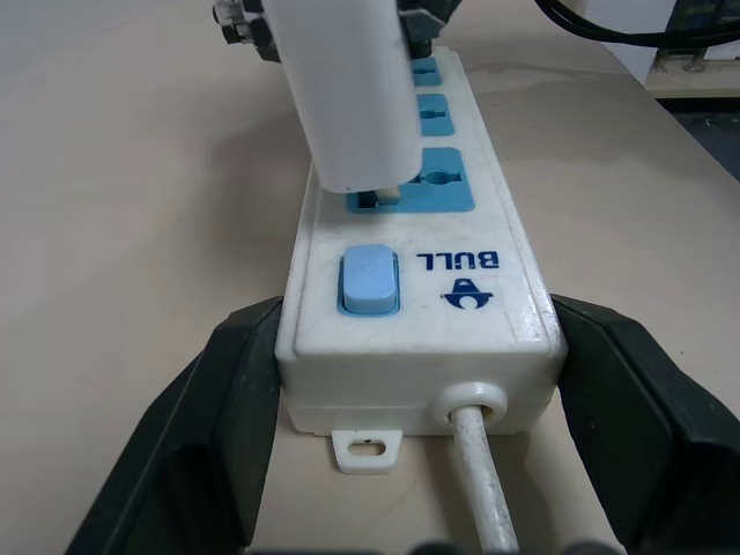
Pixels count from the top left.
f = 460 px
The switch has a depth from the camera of nine centimetres.
